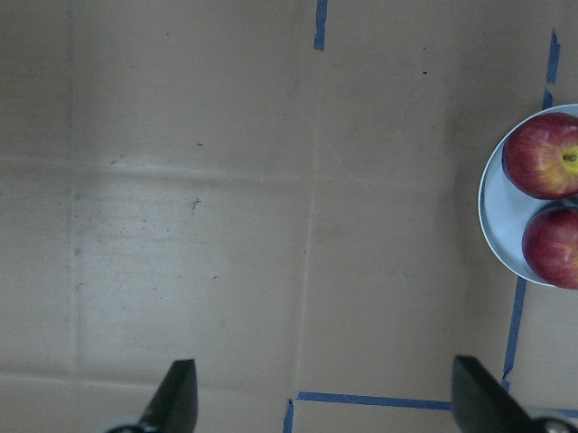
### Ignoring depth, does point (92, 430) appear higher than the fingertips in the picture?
no

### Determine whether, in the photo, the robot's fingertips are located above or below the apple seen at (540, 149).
below

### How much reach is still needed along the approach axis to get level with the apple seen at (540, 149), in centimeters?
21.4 centimeters

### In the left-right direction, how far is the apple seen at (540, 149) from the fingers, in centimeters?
right by 20.2 centimeters

